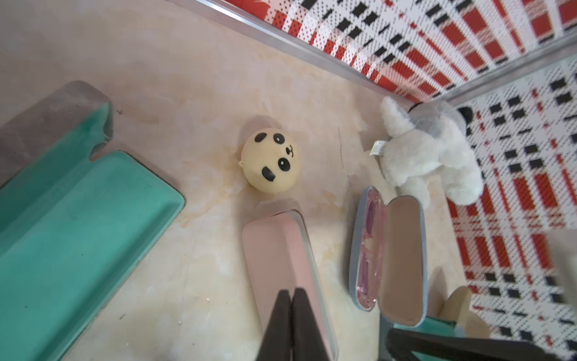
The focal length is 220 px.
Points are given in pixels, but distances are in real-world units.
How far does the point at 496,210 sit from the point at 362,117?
1.378 ft

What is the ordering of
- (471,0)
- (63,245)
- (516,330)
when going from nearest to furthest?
(63,245) → (471,0) → (516,330)

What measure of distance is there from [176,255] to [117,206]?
2.29 inches

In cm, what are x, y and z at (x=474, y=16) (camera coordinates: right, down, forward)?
(32.3, -26.7, 38.0)

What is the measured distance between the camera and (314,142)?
324 mm

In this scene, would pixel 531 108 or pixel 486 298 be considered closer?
pixel 531 108

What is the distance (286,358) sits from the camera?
6.4cm

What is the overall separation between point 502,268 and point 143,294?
0.715m

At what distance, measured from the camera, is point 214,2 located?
29.3cm

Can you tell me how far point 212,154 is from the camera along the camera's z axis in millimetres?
233

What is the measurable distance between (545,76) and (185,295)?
29.82 inches

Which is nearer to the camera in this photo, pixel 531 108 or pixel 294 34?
pixel 294 34

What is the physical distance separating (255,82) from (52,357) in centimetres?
27.9

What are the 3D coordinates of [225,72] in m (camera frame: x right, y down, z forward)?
(-0.074, -0.119, 0.262)

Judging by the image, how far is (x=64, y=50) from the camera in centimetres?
17.9

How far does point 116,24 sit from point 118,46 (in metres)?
0.022

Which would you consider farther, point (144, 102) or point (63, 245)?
point (144, 102)

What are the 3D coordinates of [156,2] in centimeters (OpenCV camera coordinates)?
(-13.8, -17.4, 23.1)

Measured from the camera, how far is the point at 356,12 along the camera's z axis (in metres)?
0.363

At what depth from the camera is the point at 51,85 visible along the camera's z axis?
0.171m

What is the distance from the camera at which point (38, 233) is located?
149 millimetres

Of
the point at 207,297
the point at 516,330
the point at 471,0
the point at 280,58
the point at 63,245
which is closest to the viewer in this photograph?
the point at 63,245

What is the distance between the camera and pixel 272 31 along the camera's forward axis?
33.8 centimetres
